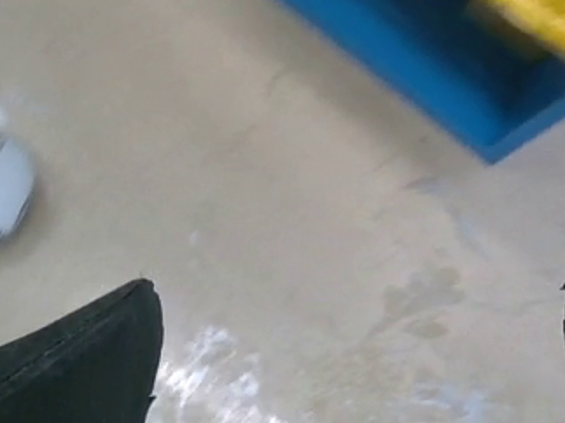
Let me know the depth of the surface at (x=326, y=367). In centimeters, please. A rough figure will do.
Roughly 40 centimeters.
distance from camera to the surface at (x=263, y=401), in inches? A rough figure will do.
Estimated at 15 inches.
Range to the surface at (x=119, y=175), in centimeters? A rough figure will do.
It's about 41 centimeters away.
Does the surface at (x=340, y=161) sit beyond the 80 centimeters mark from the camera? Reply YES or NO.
NO
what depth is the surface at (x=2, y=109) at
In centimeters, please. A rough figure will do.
Depth: 40 centimeters.
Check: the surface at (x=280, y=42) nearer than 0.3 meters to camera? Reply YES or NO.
NO
